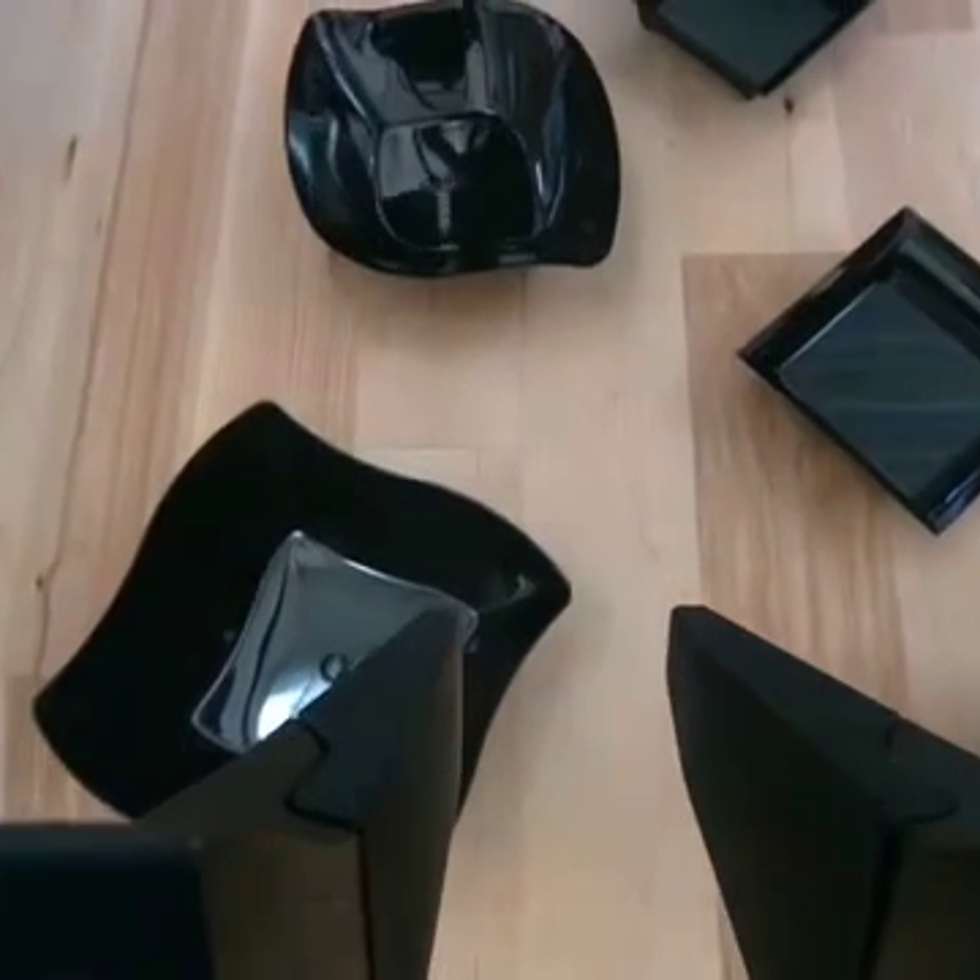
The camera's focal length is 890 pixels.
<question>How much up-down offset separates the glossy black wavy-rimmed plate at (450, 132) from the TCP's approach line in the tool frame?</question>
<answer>In the end effector frame, the vertical misalignment between the approach axis and the glossy black wavy-rimmed plate at (450, 132) is 6.7 cm up.</answer>
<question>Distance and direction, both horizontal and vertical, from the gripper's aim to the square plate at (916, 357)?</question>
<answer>Lining up the fingers on the square plate at (916, 357) means moving them 9.5 cm to the right and 1.4 cm up.</answer>
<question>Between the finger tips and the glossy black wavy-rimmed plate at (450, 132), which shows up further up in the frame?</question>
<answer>In the frame, the glossy black wavy-rimmed plate at (450, 132) appears further up.</answer>
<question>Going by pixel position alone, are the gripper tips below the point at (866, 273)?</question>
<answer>Yes.</answer>
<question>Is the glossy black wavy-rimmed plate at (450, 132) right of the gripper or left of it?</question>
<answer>To center on the glossy black wavy-rimmed plate at (450, 132), the arm must translate left.</answer>
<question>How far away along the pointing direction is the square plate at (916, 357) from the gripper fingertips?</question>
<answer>The along-axis distance from the fingertips to the square plate at (916, 357) works out to 12.1 cm.</answer>
